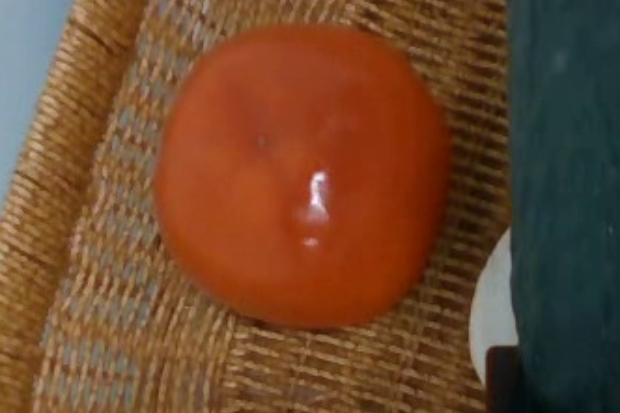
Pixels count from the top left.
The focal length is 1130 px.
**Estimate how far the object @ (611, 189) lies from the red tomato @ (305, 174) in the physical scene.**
Somewhere around 15.2 cm.

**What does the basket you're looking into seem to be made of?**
Woven wicker

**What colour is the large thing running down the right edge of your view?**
Dark green

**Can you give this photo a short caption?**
Tomato-like item in a woven basket

